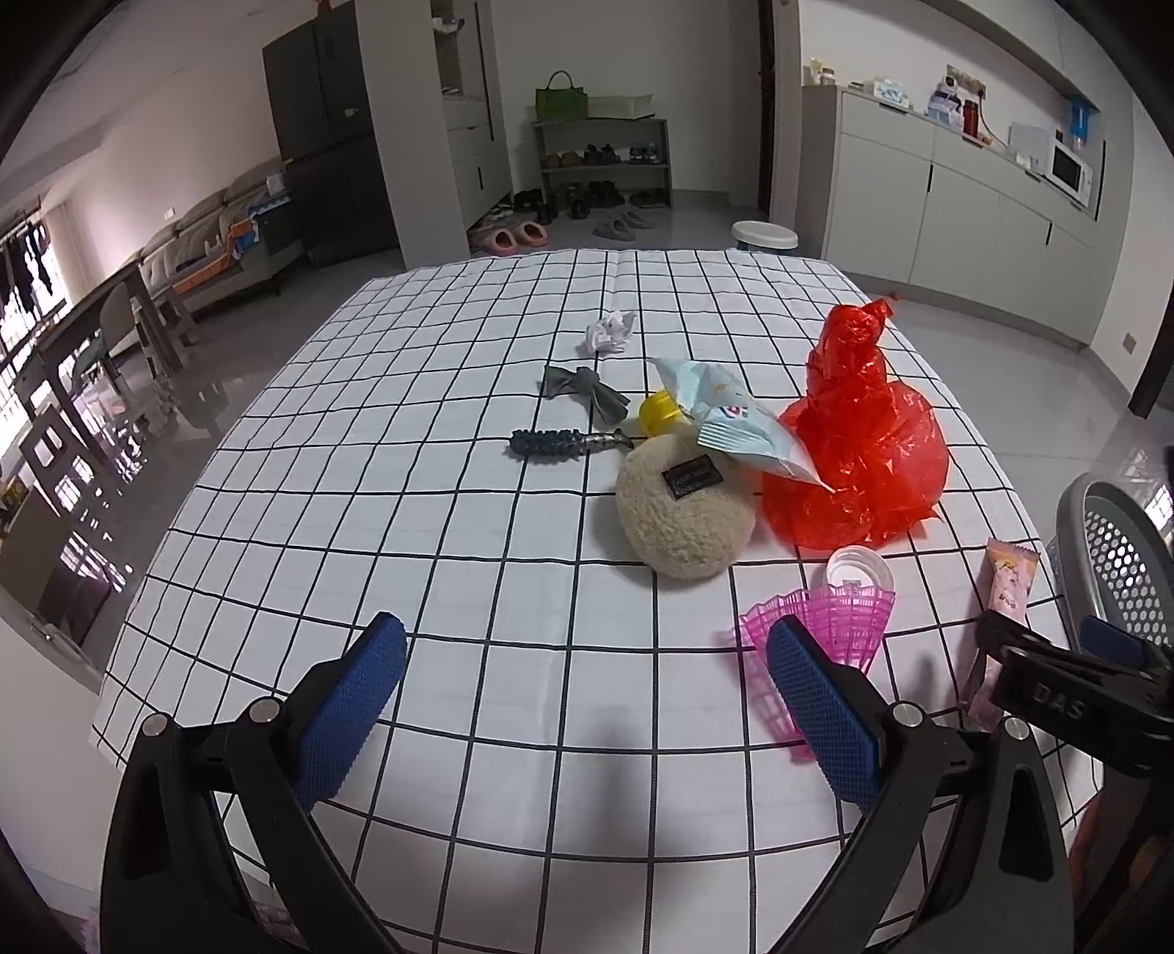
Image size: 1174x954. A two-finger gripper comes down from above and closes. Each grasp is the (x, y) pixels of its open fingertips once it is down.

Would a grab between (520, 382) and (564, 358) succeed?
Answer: No

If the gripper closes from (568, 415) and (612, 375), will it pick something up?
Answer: Yes

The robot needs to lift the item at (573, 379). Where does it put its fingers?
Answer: [[572, 408], [605, 379]]

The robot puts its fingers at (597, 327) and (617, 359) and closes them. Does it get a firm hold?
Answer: Yes

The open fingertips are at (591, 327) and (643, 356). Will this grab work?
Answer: Yes

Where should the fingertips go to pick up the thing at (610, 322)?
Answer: [[575, 355], [643, 324]]

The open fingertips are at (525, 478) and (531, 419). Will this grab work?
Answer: Yes

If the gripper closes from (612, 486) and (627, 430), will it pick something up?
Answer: No

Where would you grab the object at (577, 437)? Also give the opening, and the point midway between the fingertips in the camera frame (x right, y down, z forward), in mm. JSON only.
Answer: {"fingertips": [[556, 473], [558, 426]], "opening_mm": 43, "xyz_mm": [-19, -27, 277]}

